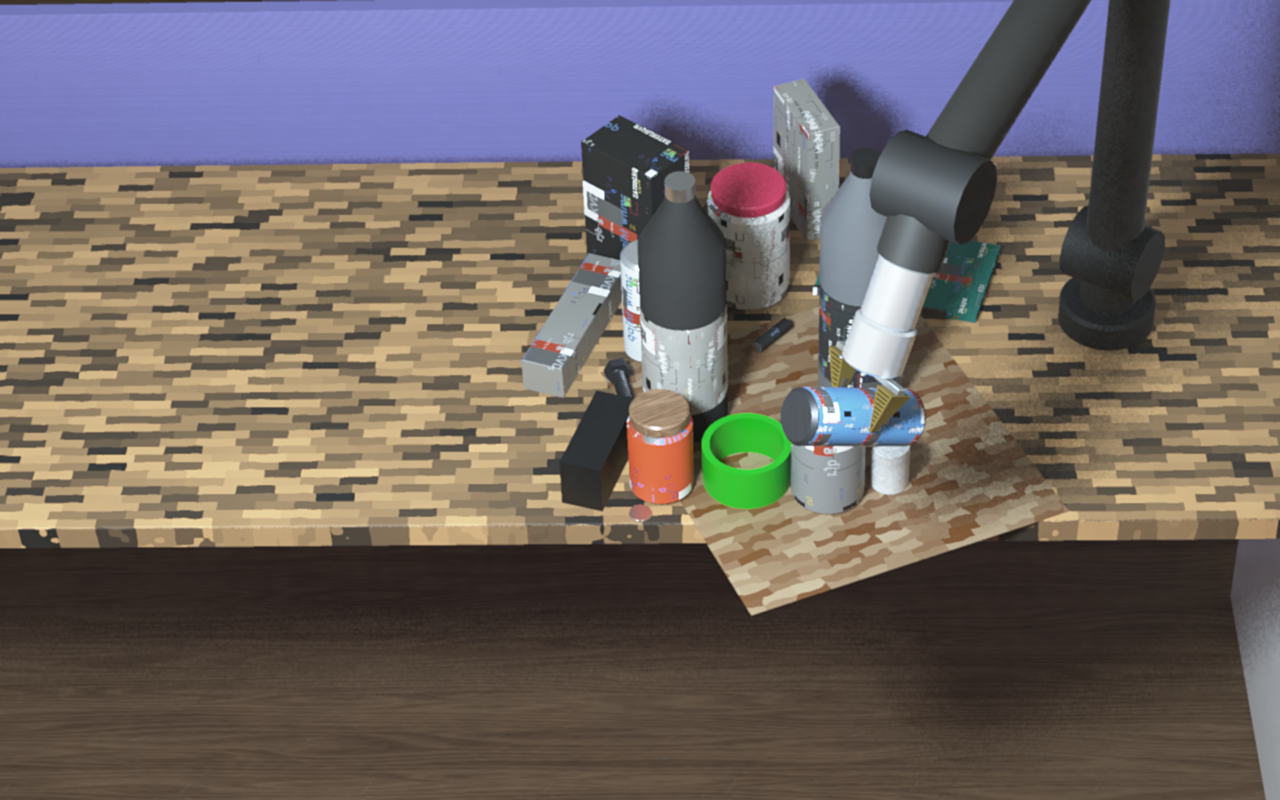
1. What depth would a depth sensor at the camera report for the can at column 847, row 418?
2.71 meters
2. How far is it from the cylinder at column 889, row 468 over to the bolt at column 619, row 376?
0.32 meters
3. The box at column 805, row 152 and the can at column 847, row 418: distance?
0.66 meters
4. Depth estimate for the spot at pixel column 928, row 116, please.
3.59 meters
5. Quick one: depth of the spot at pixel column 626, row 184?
3.25 meters
